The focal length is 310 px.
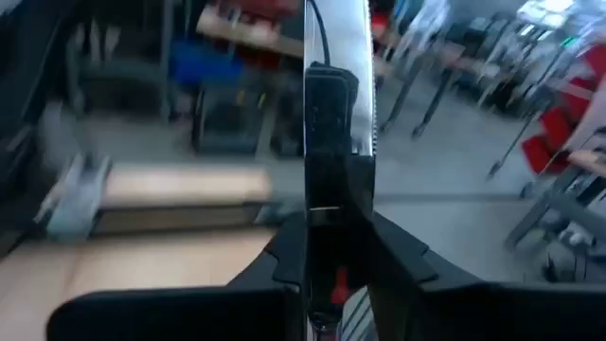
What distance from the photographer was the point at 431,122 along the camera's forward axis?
434.1 centimetres

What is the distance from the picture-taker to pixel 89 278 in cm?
37.9

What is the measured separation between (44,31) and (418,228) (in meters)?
2.173

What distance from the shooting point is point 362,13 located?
0.089 metres

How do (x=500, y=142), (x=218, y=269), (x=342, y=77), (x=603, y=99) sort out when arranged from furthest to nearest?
(x=500, y=142)
(x=603, y=99)
(x=218, y=269)
(x=342, y=77)

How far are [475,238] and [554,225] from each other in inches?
23.47

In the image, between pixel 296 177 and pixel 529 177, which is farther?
pixel 529 177

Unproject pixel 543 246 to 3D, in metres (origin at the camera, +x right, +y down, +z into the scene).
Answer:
(1.920, 0.600, 2.421)

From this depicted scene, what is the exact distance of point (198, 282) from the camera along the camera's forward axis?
0.417 m

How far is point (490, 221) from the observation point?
8.302 feet

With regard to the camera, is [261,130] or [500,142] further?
[500,142]

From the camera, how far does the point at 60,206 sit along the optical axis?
40.8cm

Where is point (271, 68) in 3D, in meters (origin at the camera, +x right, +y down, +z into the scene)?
(-0.343, -1.086, 3.201)

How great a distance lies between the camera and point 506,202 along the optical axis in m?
2.920

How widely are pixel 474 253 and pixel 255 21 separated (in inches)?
100.82

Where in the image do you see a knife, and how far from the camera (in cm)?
(337, 104), 8.5 cm

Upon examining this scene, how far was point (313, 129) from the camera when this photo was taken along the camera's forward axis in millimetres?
84

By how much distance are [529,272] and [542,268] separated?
0.580 feet
